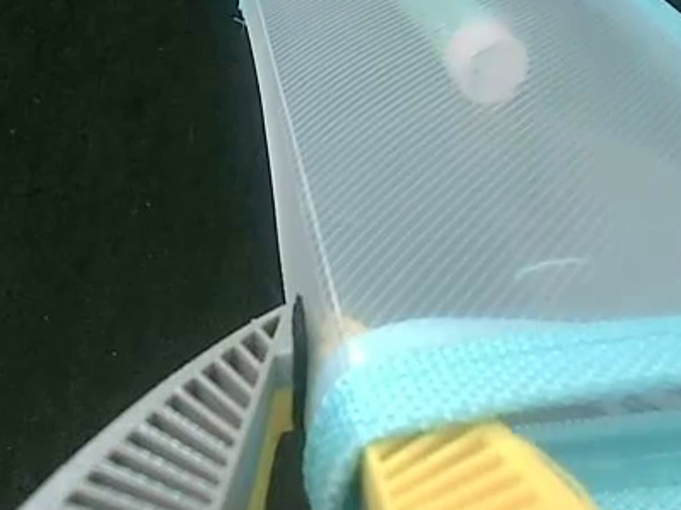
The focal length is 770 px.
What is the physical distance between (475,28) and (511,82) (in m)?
0.022

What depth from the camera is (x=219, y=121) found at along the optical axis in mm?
261

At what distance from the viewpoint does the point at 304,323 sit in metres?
0.137

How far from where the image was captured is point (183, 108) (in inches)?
10.29

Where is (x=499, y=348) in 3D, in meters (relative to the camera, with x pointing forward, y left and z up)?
(0.113, -0.023, -0.014)

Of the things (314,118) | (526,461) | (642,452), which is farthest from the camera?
(314,118)

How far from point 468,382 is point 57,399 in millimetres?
171

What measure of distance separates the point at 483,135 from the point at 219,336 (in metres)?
0.104

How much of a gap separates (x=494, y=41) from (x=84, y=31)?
13.7 centimetres

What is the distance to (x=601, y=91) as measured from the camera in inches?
9.87

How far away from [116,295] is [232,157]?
0.057 meters

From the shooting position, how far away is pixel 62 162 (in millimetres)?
256

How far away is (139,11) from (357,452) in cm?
20.6

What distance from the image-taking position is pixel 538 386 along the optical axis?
11.0cm

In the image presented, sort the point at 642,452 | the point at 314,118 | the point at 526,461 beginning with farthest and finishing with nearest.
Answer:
the point at 314,118
the point at 642,452
the point at 526,461

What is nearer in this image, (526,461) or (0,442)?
(526,461)

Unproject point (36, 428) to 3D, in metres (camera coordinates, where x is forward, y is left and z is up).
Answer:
(0.242, 0.091, -0.052)

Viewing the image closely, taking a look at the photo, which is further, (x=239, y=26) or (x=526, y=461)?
(x=239, y=26)

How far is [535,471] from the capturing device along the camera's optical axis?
9.6 cm

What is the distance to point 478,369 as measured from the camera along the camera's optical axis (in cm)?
11.1

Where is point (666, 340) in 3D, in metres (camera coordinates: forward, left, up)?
(0.118, -0.050, -0.013)

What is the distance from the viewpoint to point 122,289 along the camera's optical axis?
0.250 meters

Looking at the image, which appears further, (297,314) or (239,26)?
(239,26)
